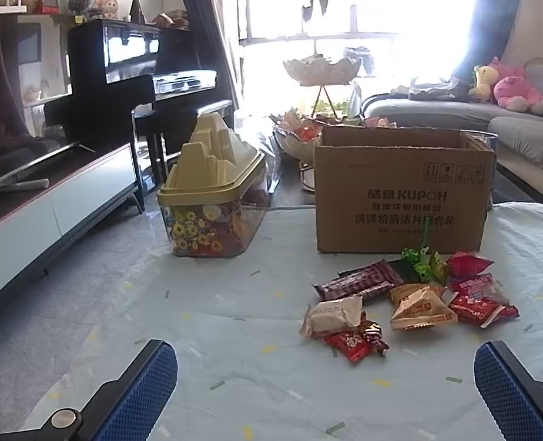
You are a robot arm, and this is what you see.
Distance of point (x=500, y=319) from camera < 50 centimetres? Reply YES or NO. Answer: YES
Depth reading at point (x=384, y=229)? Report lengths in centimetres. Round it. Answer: 46
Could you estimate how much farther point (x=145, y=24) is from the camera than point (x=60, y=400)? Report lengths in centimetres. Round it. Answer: 173
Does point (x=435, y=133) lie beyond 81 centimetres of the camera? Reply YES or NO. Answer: NO
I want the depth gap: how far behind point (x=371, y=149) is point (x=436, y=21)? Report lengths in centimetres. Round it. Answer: 275
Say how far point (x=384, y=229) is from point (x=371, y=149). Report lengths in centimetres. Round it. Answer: 11
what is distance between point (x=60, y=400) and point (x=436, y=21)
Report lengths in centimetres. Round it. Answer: 419
